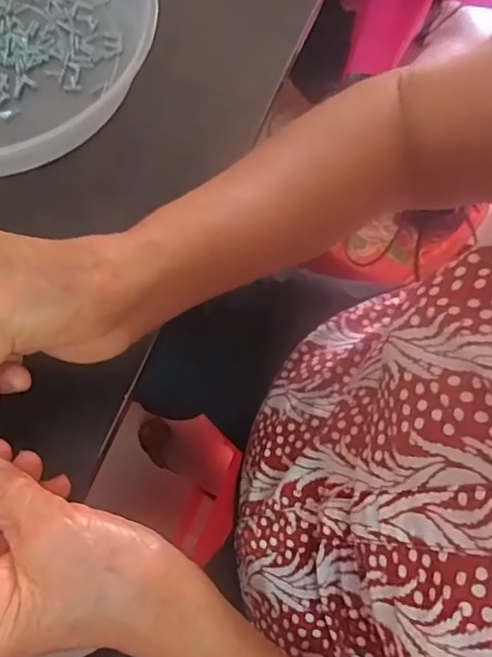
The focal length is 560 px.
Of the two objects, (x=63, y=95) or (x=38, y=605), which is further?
(x=63, y=95)

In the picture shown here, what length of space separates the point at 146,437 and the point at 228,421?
41.8 centimetres

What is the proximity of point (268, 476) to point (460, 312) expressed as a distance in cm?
17.2

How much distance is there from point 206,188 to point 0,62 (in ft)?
0.737

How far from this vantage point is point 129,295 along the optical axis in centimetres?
23.3

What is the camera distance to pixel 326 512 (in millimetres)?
311

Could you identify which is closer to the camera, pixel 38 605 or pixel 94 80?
pixel 38 605

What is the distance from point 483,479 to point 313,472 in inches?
5.10

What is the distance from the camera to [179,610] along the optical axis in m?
0.201

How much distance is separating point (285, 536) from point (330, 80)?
107.9 centimetres

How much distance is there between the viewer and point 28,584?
18.4 cm

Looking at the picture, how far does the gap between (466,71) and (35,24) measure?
289 millimetres

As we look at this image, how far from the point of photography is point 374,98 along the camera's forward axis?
12.45 inches

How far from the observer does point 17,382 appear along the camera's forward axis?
255mm

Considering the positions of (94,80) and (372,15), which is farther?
(372,15)

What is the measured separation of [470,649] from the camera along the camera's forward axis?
0.699ft

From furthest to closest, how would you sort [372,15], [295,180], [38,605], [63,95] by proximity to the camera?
[372,15]
[63,95]
[295,180]
[38,605]

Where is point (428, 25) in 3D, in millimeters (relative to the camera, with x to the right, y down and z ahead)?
(417, -710, 1488)

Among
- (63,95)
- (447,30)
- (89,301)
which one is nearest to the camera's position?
(89,301)

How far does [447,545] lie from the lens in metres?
0.231

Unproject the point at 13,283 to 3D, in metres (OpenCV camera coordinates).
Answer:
(-0.092, -0.017, 0.214)

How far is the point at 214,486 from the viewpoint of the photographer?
0.780m

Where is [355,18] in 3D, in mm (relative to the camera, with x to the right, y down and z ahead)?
(183, -543, 1090)
